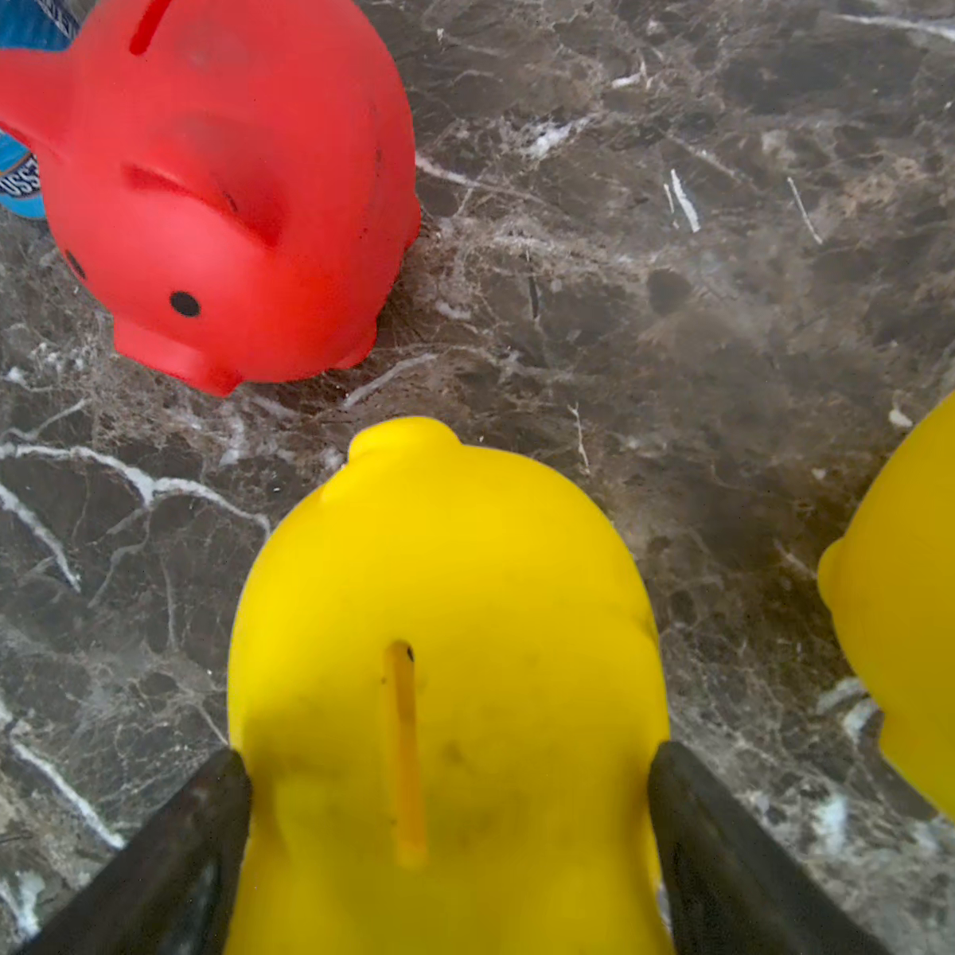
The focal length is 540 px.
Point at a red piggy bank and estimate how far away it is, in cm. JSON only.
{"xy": [215, 127], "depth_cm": 11.7}
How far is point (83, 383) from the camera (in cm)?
23.7
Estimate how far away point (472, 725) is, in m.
0.087
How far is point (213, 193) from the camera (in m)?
0.113
